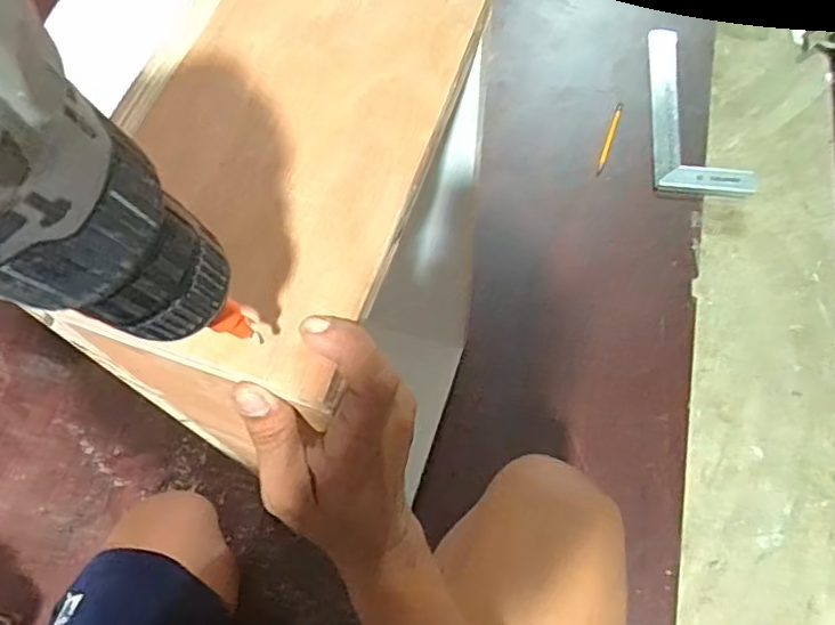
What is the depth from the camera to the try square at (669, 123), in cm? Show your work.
Edges: (674, 31), (682, 193)
Physical size across the line of sight ≈ 24.4 cm
Size in pixels = √((682 − 674)² + (193 − 31)²) = 162 px
Focal length ≈ 650 px
Depth = focal length × physical size / size in pixels = 650 × 24.4 / 162 = 97.9 cm
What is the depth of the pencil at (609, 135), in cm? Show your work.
Edges: (621, 102), (597, 175)
Physical size across the line of sight ≈ 11.2 cm
Size in pixels = √((621 − 597)² + (175 − 102)²) = 77 px
Depth = focal length × physical size / size in pixels = 650 × 11.2 / 77 = 94.5 cm
